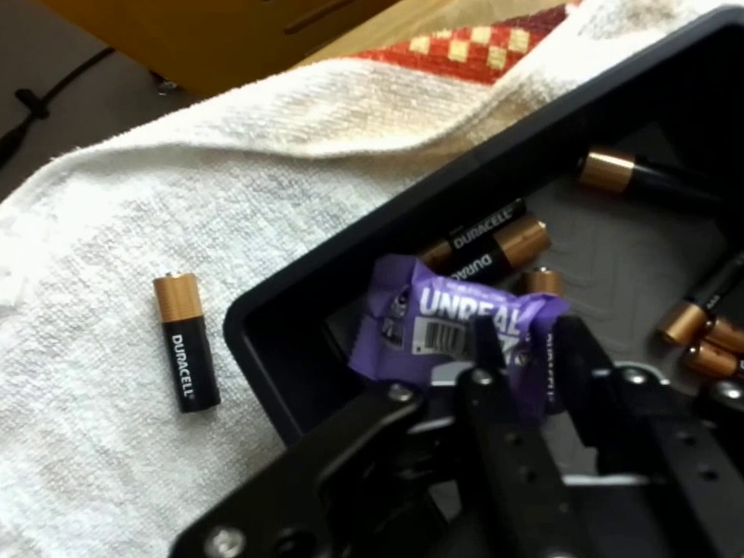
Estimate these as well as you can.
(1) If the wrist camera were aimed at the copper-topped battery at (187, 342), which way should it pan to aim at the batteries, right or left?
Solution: right
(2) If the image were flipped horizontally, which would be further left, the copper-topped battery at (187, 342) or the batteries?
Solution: the batteries
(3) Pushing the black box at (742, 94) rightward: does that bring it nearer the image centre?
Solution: no
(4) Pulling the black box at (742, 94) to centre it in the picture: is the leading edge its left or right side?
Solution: left
